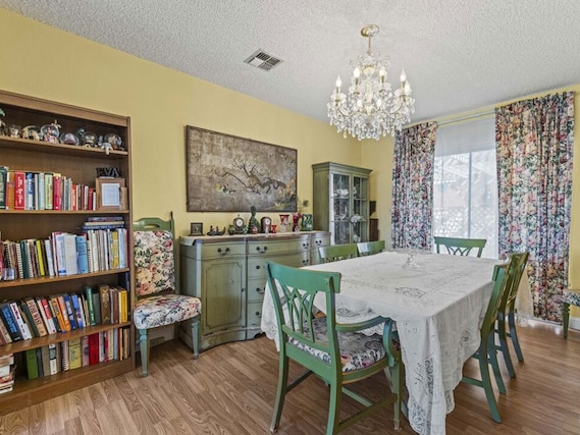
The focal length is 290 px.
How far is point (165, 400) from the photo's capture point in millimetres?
1919

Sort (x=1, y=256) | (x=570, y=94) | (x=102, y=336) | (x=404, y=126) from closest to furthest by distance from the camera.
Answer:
(x=1, y=256) < (x=102, y=336) < (x=570, y=94) < (x=404, y=126)

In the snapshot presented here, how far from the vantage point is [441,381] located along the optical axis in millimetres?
1180

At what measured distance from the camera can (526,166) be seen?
3143 millimetres

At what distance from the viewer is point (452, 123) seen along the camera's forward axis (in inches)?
149

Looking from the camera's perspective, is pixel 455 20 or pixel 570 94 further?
pixel 570 94

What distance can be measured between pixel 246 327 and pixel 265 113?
8.05 feet

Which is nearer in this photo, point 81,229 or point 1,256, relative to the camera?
point 1,256

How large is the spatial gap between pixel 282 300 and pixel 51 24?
2624 mm

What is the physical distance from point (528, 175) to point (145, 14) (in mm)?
3960

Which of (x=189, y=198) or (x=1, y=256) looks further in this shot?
(x=189, y=198)

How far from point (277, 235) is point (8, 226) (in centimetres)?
205

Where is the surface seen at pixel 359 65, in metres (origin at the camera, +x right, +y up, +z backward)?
(0.52, 1.12, -2.12)

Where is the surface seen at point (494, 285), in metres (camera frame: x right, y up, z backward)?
(1.13, -0.37, -1.53)

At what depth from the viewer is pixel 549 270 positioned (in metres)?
3.01

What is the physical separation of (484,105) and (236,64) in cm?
302

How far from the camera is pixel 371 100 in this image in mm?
2080

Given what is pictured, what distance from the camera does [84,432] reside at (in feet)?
5.41

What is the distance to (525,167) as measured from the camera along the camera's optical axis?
10.3 ft

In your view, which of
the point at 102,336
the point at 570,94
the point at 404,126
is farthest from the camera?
the point at 404,126

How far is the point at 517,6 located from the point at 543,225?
2305 millimetres

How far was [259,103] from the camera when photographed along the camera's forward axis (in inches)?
137

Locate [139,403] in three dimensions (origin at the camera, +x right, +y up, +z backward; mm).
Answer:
(-955, -1189, -1892)
